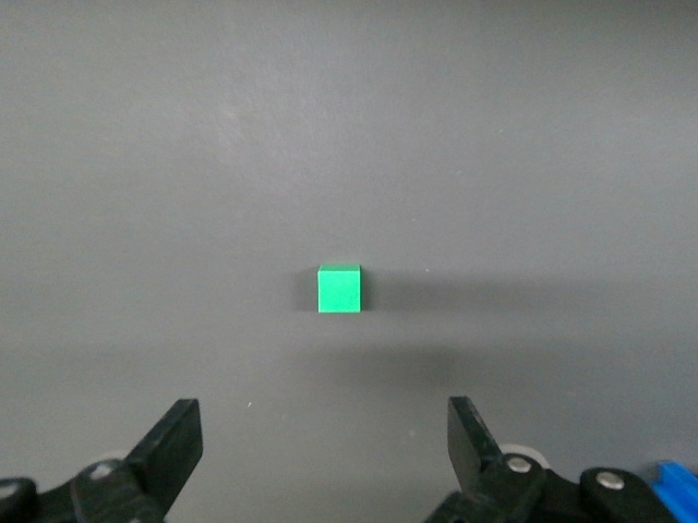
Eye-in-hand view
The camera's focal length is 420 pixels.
Query: Do you think the surface at 257,72 or the surface at 141,498 is closer to the camera?
Result: The surface at 141,498
